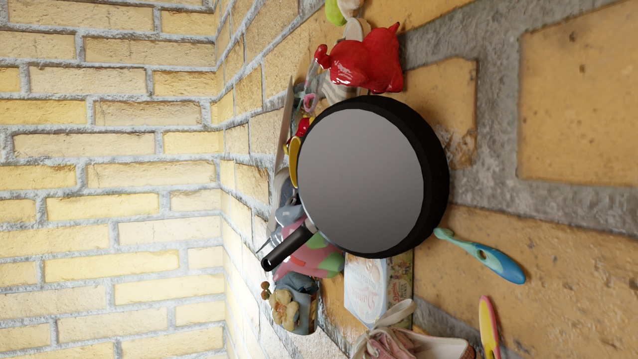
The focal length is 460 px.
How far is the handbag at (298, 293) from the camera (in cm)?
101.1
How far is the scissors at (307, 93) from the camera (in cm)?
92.4
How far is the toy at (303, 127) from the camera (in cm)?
94.0
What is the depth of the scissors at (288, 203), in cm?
88.3
